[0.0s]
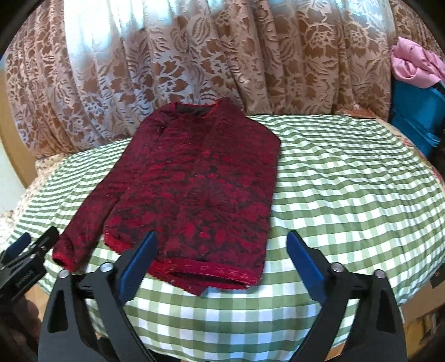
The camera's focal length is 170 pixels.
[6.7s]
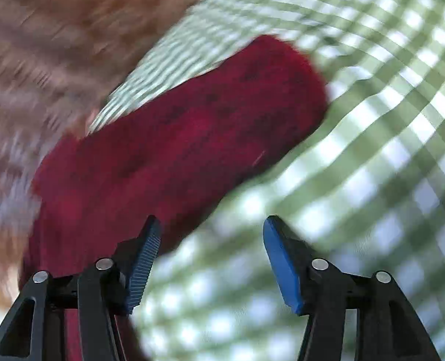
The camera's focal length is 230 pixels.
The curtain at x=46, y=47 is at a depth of 9.9 inches.
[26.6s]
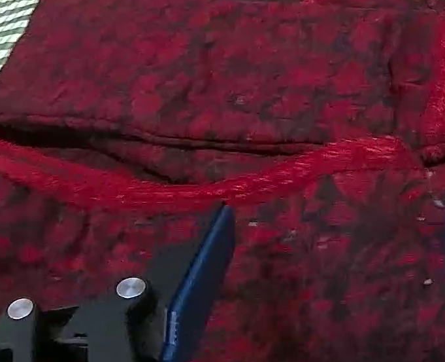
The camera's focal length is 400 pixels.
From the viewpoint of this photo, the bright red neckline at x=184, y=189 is 7.1 inches away.
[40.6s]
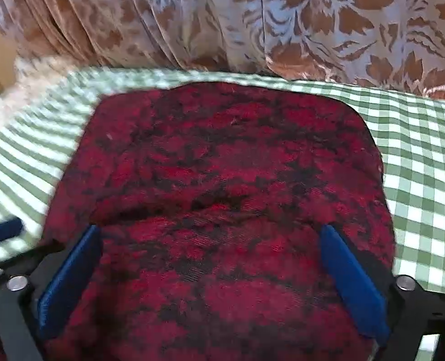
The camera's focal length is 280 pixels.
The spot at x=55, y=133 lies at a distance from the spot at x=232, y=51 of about 13.7 inches.
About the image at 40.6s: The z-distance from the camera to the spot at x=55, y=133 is 17.0 inches.
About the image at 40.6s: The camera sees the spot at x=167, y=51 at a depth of 19.7 inches.
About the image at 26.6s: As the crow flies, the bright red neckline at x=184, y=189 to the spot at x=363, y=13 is 5.4 inches.
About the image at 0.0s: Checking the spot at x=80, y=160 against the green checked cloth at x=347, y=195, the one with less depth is the green checked cloth at x=347, y=195.
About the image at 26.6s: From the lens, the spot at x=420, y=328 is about 4.0 inches away.
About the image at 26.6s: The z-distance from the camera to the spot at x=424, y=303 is 4.0 inches.
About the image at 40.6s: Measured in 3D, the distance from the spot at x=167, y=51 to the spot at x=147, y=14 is 3.7 inches.
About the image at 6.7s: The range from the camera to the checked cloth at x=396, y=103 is 4.0 inches.
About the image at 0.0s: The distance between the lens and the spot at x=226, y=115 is 15.3 inches.
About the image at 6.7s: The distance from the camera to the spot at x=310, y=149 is 5.1 inches.
